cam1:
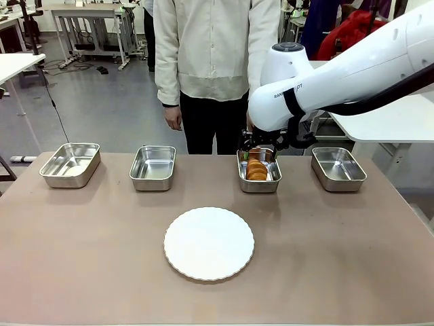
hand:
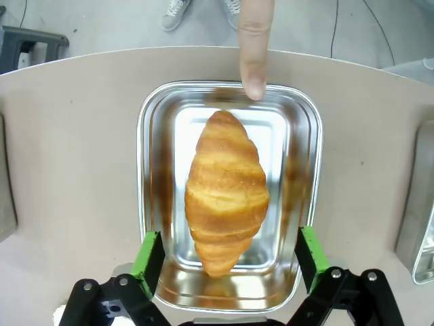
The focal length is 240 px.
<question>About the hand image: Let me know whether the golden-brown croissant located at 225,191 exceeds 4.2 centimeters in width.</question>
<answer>yep</answer>
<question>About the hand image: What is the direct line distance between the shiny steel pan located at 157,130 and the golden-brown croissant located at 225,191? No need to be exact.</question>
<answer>I get 7 centimeters.</answer>
